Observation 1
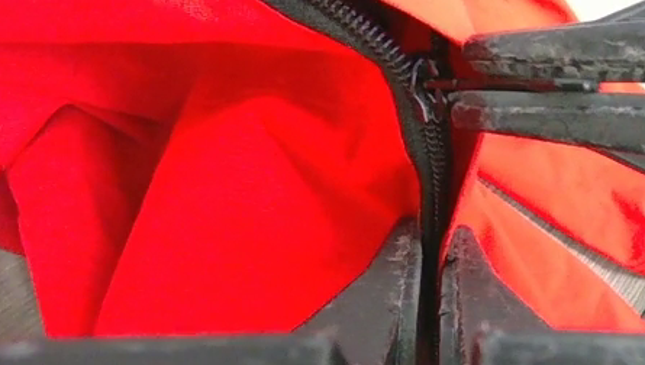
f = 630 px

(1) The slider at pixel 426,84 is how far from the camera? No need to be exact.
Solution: about 11 centimeters
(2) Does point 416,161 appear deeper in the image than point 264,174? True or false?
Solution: false
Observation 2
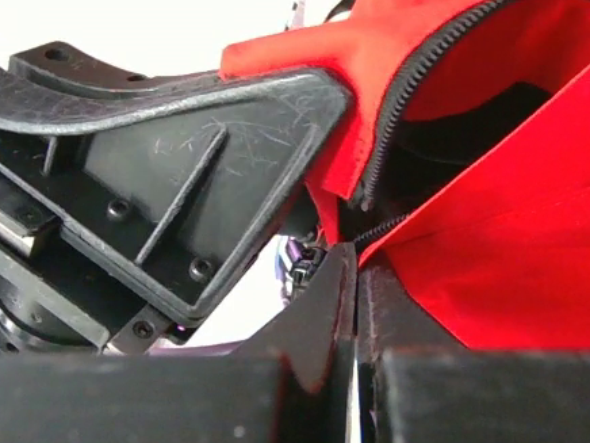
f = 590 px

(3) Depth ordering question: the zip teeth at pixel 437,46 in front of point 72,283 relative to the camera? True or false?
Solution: true
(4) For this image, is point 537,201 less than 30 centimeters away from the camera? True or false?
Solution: true
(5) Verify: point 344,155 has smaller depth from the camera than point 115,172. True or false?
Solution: true
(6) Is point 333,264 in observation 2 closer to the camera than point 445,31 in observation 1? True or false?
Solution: false
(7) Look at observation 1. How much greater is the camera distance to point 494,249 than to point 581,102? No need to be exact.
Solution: about 24 centimeters
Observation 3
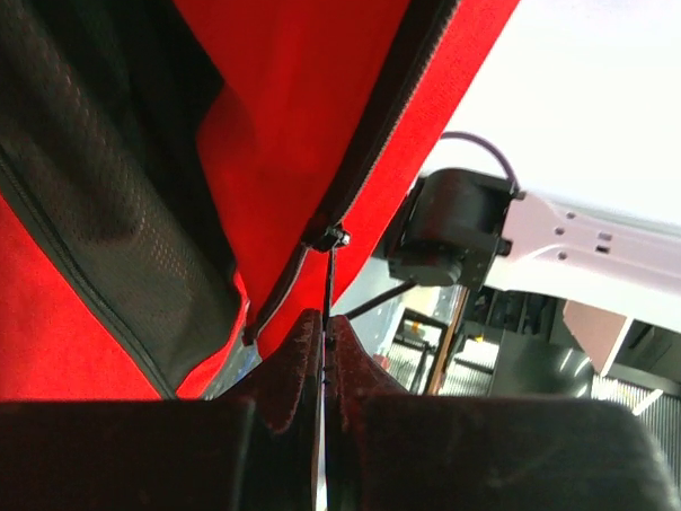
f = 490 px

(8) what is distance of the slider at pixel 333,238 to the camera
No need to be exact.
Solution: about 13 centimeters
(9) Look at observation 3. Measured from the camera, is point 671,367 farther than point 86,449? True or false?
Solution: true
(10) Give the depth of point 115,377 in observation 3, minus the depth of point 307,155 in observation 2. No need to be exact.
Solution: 6 centimeters
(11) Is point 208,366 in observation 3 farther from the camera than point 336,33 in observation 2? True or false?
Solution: true
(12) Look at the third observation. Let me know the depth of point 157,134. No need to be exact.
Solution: about 19 centimeters
